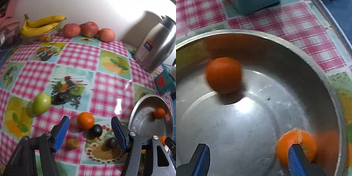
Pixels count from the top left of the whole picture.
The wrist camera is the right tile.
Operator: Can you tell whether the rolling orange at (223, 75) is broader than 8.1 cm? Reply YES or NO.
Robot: NO.
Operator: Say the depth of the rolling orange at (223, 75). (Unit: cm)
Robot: 18
